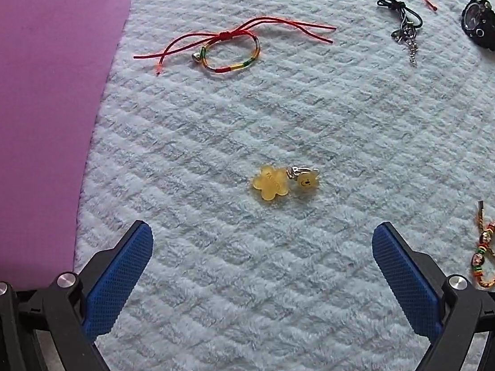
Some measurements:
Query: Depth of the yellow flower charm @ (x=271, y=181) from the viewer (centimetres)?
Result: The camera is 15.8 centimetres from the yellow flower charm @ (x=271, y=181).
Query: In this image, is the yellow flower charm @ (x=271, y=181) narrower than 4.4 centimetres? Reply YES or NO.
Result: YES
